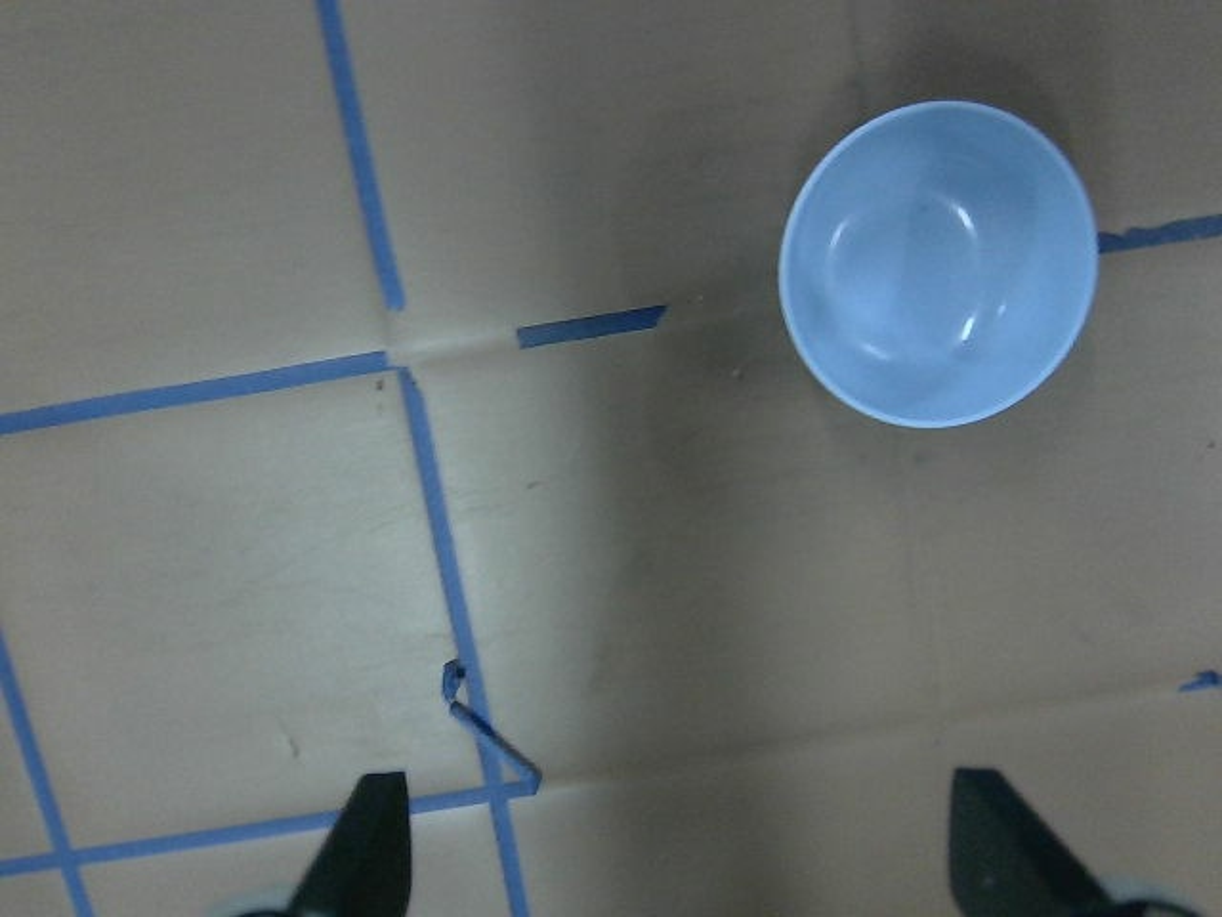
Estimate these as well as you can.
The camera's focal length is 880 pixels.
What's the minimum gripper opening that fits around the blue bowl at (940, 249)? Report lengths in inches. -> 5.4 in, roughly.
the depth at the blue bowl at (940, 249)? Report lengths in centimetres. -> Maybe 42.3 cm.
